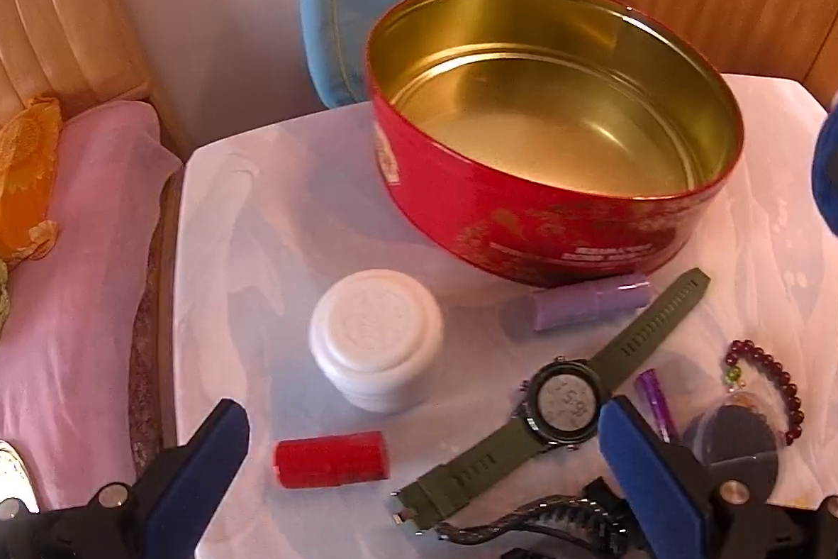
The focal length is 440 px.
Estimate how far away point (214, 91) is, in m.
0.985
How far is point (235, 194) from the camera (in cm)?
30.1
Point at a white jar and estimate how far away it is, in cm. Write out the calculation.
Location: (376, 339)
Opposite edges: (341, 393), (408, 275)
Size in the image = sqrt((408 - 341)^2 + (393 - 275)^2) = 136 px
Physical size: about 6.1 cm
Depth = focal length * physical size / size in the image = 440 * 6.1 / 136 = 19.7 cm
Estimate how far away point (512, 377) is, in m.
0.230
